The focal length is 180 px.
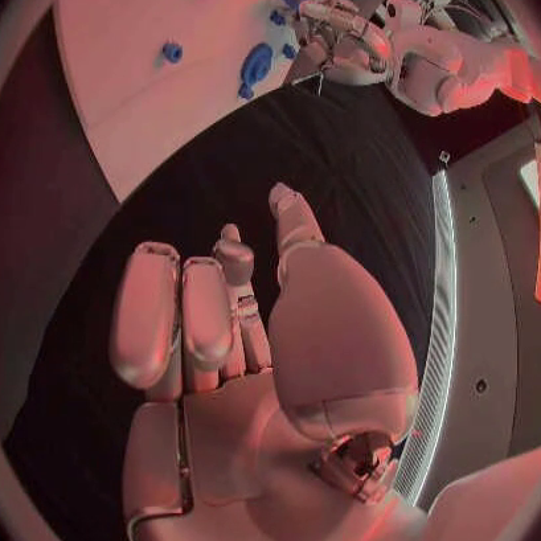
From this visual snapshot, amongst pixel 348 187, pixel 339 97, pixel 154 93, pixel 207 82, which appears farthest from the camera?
pixel 339 97

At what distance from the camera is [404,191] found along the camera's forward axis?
132.8cm

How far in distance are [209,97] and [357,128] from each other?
1.457 meters

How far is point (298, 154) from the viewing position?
2.588 ft

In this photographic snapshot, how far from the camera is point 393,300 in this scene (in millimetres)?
950

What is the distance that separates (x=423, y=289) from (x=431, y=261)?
43.1 centimetres

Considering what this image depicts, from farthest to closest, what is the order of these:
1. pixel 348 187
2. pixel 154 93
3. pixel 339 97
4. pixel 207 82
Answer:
pixel 339 97 > pixel 348 187 > pixel 207 82 > pixel 154 93

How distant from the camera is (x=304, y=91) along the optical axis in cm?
96.0

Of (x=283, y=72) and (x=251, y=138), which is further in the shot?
(x=251, y=138)

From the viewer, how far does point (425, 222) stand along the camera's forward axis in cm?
144.0

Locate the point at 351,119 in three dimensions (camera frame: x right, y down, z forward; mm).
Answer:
(652, -984, 1154)

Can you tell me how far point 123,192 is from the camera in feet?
0.553

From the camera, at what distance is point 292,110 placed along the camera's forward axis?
2.784 ft

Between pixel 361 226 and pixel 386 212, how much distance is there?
0.384 metres

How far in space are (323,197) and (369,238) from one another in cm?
37.2

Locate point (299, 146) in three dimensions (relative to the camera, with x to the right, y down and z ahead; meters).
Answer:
(0.145, -0.502, 0.804)

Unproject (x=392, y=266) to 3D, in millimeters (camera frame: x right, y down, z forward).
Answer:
(797, -19, 1001)

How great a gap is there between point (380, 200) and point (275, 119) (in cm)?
83.7

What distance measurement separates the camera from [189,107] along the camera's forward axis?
176 millimetres

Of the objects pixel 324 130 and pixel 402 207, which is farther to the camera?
pixel 402 207

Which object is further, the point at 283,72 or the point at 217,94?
the point at 283,72

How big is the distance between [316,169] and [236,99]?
2.215 ft

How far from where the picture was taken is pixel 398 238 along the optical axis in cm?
110.0
